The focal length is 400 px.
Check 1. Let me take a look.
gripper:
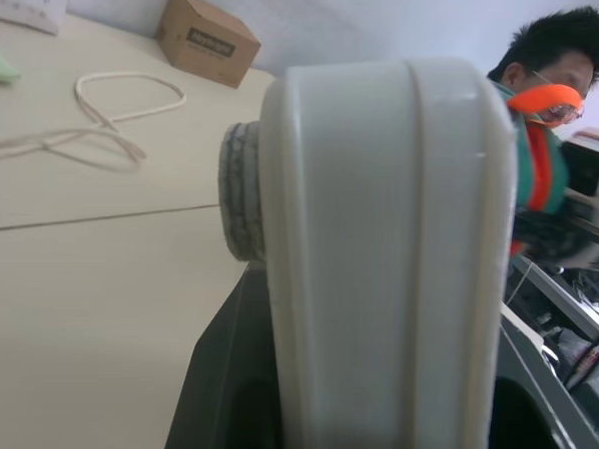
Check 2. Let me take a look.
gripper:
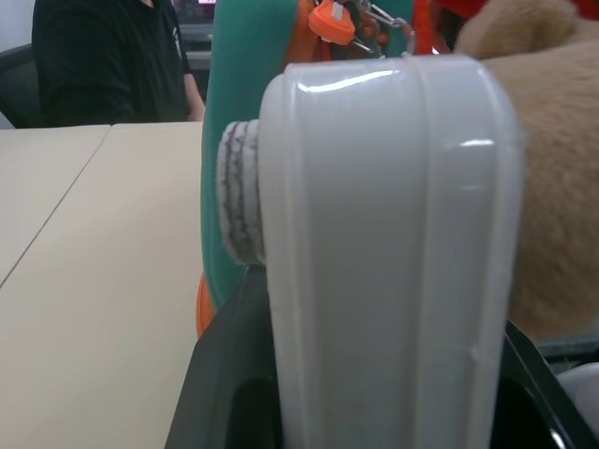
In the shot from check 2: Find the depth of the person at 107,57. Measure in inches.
About 34.2 inches

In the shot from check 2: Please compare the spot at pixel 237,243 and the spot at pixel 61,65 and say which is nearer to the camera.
The spot at pixel 237,243

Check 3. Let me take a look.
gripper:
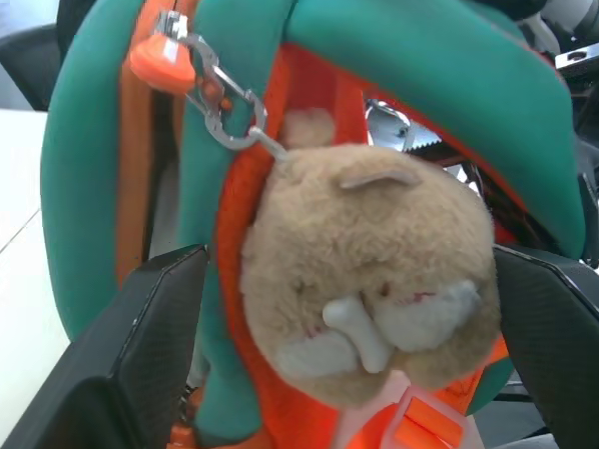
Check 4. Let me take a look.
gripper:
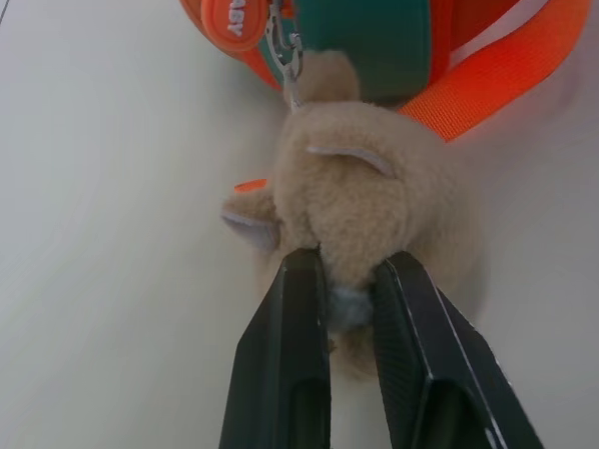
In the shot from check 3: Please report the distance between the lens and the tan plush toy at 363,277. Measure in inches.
About 3.4 inches

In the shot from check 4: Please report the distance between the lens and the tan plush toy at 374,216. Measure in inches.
About 3.2 inches

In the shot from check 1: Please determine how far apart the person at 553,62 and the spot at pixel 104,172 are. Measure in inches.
About 39.5 inches

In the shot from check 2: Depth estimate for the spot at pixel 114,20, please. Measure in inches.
About 34.3 inches

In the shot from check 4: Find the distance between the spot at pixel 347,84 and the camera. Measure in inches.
About 4.5 inches

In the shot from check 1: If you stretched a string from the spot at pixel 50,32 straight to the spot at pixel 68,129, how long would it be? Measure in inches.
About 7.6 inches

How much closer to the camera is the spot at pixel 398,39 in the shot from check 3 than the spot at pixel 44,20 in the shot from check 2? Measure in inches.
29.2 inches

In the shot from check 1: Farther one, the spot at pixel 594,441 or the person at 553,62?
The person at 553,62

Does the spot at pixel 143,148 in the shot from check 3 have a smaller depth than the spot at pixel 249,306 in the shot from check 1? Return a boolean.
False

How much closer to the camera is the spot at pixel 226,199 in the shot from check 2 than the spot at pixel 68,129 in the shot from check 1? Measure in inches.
11.5 inches

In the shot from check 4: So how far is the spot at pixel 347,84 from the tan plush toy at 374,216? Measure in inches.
About 2.0 inches

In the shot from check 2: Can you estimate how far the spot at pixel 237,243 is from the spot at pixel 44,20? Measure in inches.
About 40.6 inches

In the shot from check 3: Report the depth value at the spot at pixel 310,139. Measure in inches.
About 4.0 inches

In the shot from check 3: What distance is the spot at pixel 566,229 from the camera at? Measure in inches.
About 4.1 inches

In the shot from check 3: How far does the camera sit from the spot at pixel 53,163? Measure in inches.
About 4.0 inches

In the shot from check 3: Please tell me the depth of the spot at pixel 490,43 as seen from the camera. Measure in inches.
About 3.6 inches

